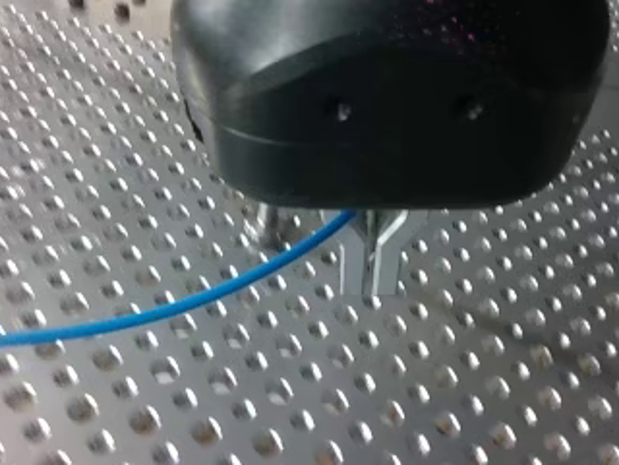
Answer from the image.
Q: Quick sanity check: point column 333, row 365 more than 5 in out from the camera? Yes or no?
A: yes
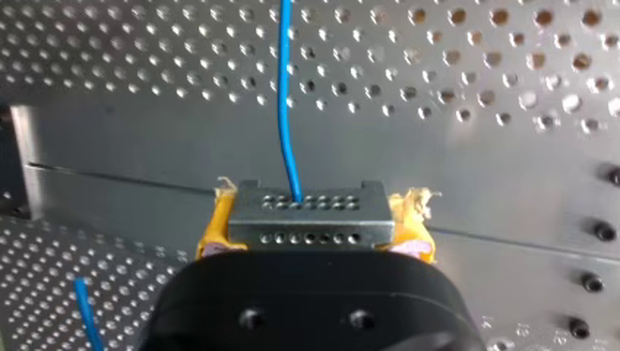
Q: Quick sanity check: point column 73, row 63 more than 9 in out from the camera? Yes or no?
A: yes
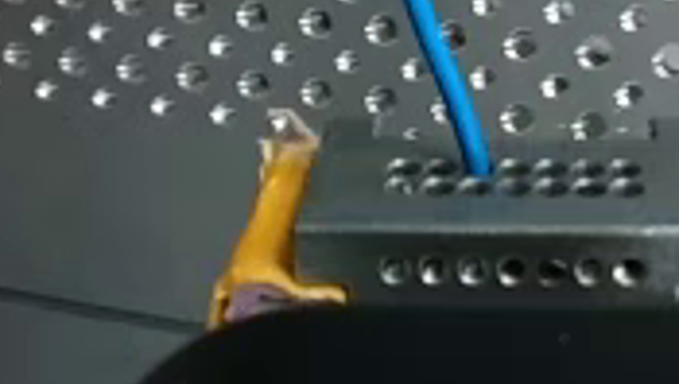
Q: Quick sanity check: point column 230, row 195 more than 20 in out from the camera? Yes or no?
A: no
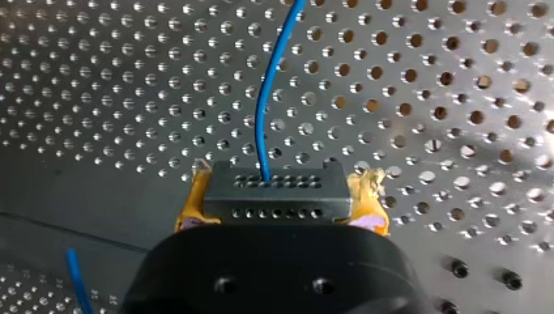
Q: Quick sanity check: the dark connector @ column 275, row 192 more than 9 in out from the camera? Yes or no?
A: no
